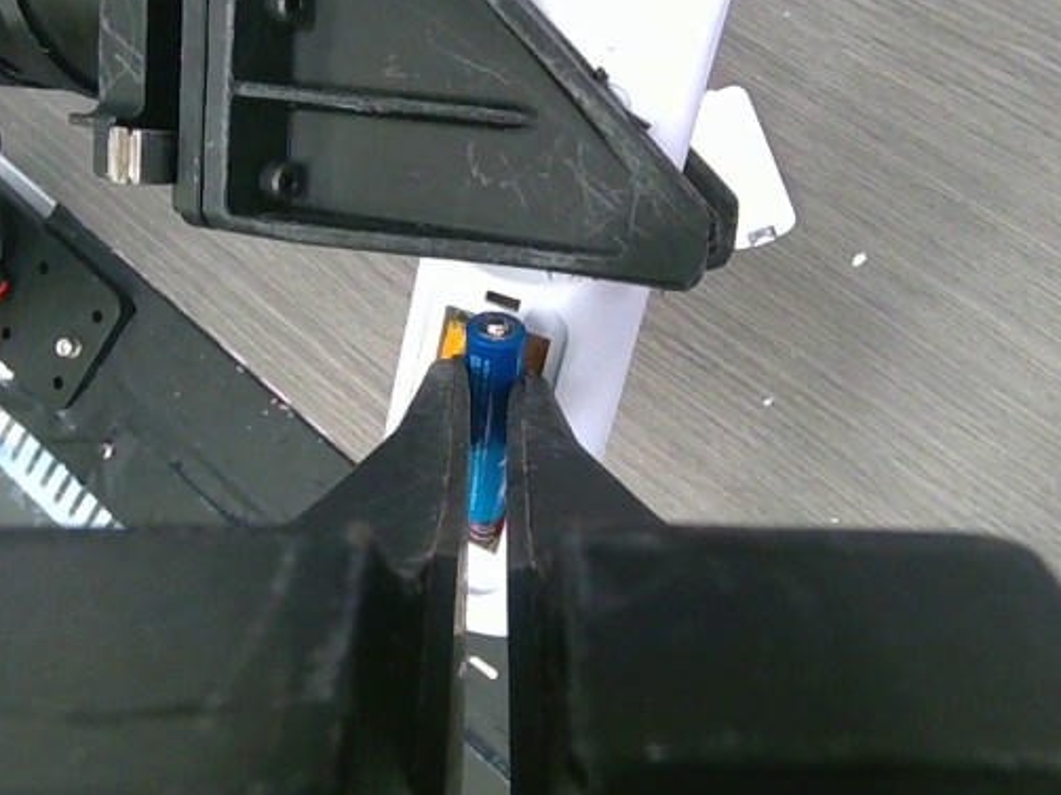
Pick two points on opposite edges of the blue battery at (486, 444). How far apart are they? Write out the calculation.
Physical size ≈ 4.2 cm
Edges: (479, 539), (498, 312)
Size in the image = √((498 − 479)² + (539 − 312)²) = 228 px
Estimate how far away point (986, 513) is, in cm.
29.0
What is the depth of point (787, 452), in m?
0.309
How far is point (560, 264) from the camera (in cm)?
13.4
